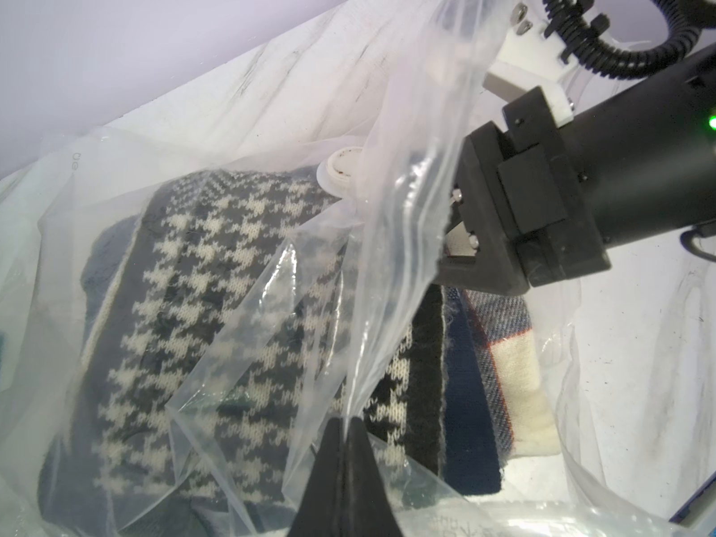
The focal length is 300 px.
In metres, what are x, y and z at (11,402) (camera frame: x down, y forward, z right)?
(0.129, 0.301, -0.358)

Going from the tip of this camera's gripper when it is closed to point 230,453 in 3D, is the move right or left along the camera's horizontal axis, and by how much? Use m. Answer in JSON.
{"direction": "left", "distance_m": 0.085}

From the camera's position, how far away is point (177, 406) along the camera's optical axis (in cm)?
21.1

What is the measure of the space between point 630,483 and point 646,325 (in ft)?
0.47

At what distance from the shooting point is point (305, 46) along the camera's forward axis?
1.539ft

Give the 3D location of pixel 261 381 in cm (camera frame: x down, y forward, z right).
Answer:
(7.6, 21.6, -7.0)

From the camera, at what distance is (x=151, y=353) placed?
0.22 meters

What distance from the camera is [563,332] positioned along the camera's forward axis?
0.32 m

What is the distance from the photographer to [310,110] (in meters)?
0.42

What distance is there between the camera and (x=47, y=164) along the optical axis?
40.4cm

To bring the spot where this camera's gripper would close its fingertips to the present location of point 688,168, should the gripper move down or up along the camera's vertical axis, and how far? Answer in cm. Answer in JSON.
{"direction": "up", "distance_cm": 8.2}

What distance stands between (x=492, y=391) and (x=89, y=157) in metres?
0.55

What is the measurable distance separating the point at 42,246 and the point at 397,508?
48.2cm

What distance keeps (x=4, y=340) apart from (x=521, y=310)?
0.52m

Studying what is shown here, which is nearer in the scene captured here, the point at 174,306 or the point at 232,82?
the point at 174,306

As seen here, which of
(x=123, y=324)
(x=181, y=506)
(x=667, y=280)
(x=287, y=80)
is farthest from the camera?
(x=287, y=80)

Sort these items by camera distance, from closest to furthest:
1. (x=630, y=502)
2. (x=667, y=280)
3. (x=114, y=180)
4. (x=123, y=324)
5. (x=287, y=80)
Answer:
(x=123, y=324)
(x=630, y=502)
(x=667, y=280)
(x=114, y=180)
(x=287, y=80)

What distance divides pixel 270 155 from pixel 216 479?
0.34 meters

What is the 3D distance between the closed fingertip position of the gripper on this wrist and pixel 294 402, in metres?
0.13

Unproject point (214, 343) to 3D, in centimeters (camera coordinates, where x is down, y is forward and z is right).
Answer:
(5.2, 22.2, -10.8)

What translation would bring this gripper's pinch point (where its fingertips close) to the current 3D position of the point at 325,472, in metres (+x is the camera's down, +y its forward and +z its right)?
(-0.004, -0.024, -0.005)

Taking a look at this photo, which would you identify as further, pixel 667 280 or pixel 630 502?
pixel 667 280

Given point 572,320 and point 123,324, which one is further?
point 572,320

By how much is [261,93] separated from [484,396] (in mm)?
458

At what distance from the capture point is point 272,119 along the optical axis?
42.0cm

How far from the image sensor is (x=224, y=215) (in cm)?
25.9

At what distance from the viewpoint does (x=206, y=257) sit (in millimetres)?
246
